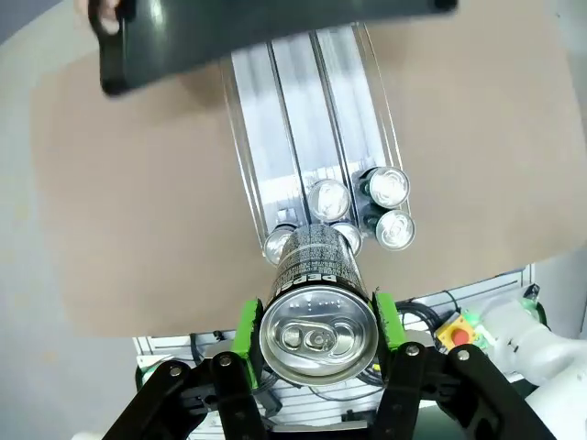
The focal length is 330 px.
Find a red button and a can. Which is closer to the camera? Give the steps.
Red button: pixel (457, 335), depth ≈ 62.4 cm
Can: pixel (386, 183), depth ≈ 39.8 cm
Depths: 39.8 < 62.4
Closer: can
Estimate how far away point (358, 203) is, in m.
0.54
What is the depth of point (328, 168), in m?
0.53
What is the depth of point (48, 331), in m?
1.52
